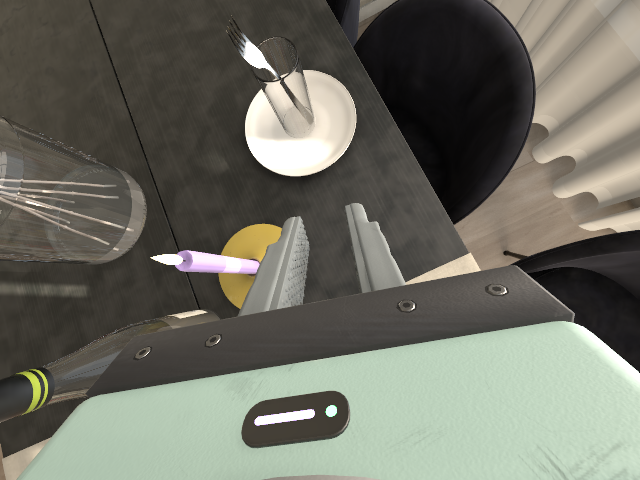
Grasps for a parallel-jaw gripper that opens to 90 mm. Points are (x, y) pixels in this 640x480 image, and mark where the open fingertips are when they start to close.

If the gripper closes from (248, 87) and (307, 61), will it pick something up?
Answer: Yes

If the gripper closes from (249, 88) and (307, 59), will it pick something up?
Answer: Yes

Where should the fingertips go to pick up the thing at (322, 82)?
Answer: [[253, 92], [310, 65]]

